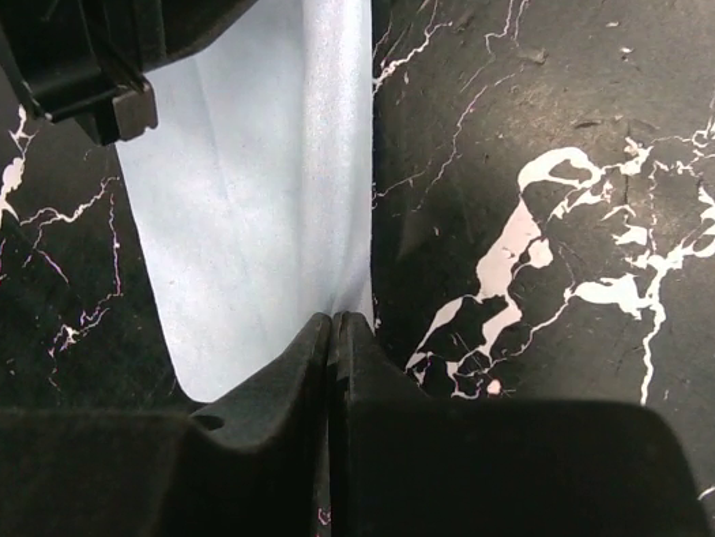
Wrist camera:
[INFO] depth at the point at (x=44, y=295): 8.1 inches.
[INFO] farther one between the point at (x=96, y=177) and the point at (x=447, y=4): The point at (x=96, y=177).
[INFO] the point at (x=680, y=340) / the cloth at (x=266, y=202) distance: 5.1 inches.
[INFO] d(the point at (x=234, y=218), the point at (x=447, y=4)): 3.7 inches.
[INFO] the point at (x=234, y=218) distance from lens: 7.1 inches.
